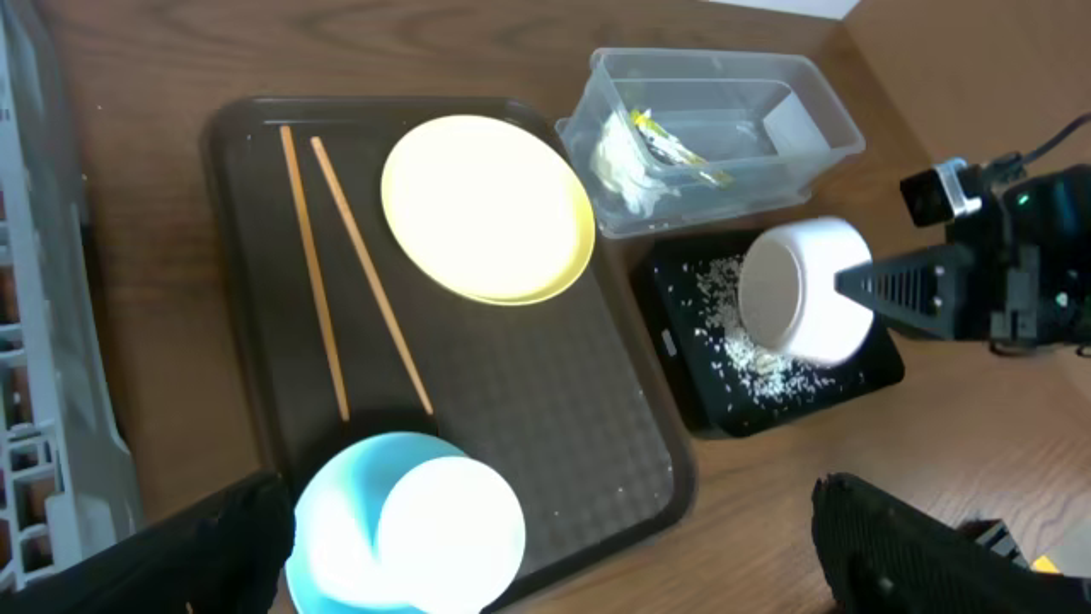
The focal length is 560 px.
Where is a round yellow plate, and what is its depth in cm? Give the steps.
Position in the image: (486, 205)
Endpoints: (410, 132), (566, 287)
Apparent size = sqrt((566 - 410)^2 + (287 - 132)^2) = 220 px
Actual size ≈ 18.4 cm
Depth = focal length * actual size / apparent size = 560 * 18.4 / 220 = 46.8 cm
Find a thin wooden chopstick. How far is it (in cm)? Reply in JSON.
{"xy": [316, 142], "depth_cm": 44.0}
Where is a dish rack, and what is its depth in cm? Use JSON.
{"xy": [70, 497], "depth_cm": 21.9}
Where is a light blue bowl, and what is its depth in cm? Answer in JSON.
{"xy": [331, 568], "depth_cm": 32.5}
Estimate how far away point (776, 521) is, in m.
0.472
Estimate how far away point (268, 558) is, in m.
0.087
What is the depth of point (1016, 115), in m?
0.785
